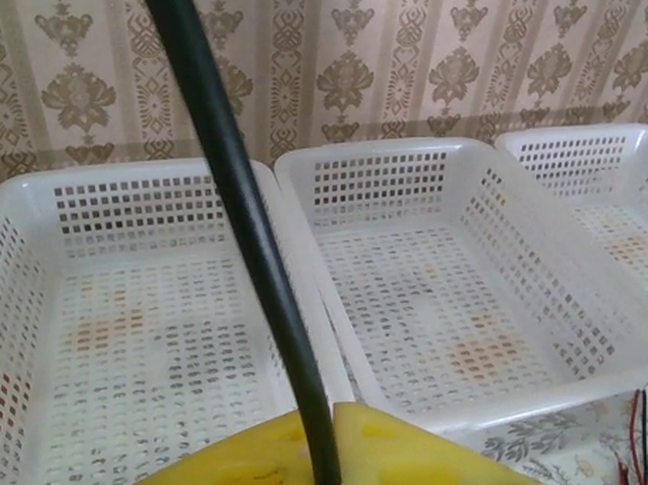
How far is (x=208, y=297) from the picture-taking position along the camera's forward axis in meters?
0.561

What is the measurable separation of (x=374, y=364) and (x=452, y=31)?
384mm

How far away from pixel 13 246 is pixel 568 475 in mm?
517

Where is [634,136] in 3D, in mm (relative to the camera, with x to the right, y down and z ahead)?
(412, -141, 724)

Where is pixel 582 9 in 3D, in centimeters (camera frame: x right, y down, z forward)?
(31.4, -28.4, 66.1)

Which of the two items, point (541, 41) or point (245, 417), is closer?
point (245, 417)

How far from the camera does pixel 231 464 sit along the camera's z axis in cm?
7.3

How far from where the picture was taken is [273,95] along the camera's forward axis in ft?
1.994

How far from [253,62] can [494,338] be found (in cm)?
37.6

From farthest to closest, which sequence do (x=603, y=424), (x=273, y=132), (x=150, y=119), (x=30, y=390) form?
(x=273, y=132)
(x=150, y=119)
(x=603, y=424)
(x=30, y=390)

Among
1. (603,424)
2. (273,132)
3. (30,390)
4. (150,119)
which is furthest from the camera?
(273,132)

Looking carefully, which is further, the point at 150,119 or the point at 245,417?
the point at 150,119

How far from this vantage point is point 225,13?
1.753ft

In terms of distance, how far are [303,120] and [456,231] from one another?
0.228m

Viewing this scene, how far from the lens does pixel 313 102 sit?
0.628 meters

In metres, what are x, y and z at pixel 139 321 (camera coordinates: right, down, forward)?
(-0.178, 0.076, 0.531)

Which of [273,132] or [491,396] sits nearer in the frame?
[491,396]

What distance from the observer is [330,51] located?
1.950 feet

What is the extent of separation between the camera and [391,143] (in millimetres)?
634

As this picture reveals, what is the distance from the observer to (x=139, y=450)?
0.434 meters

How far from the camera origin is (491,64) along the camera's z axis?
67.2 cm

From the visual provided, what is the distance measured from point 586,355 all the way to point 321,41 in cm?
40.8

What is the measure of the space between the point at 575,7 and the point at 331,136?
33.3 centimetres
